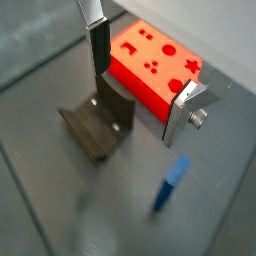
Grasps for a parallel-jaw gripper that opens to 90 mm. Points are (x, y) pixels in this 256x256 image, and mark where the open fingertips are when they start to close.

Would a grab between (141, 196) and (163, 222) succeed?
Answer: No

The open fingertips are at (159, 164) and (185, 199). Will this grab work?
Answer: Yes

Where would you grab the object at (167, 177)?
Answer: [[161, 169], [182, 193]]

